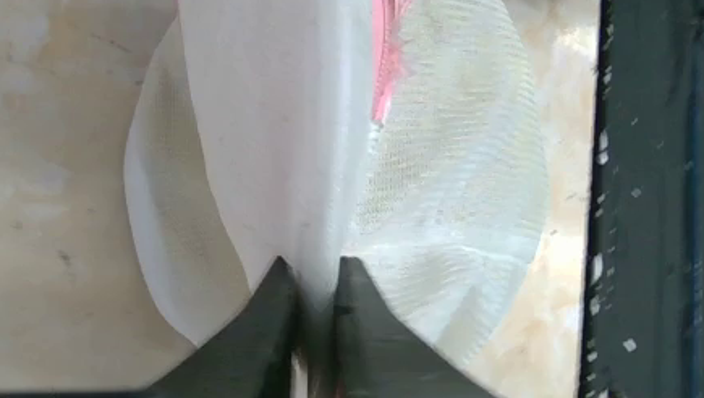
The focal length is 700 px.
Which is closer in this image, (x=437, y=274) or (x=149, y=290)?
(x=437, y=274)

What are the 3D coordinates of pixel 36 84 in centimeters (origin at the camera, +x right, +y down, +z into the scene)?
(-11.7, -4.2, 25.2)

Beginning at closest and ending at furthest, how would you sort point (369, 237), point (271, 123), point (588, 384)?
point (271, 123) → point (369, 237) → point (588, 384)

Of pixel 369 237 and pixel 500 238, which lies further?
pixel 500 238

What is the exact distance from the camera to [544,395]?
0.32 m

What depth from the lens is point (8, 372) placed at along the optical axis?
0.753 ft

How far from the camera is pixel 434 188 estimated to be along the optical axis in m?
0.18

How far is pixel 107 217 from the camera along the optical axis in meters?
0.25

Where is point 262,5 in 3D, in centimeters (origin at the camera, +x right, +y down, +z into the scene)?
(-1.9, -4.1, 14.5)

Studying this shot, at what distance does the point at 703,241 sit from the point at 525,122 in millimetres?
224

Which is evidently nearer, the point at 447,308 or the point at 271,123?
the point at 271,123

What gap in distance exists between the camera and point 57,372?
0.774 feet

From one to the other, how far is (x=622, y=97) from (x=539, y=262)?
110mm

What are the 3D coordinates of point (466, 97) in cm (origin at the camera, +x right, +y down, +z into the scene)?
(3.1, -2.8, 19.2)

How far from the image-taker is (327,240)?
13.2 centimetres

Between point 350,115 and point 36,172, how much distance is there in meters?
0.16

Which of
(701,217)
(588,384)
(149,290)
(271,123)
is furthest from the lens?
(701,217)

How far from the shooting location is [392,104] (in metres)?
0.18

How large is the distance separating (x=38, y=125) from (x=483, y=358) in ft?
0.68

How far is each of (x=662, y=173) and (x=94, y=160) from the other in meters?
0.29

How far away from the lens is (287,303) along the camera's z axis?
0.384ft

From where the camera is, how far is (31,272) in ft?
0.78

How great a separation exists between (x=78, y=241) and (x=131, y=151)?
38mm
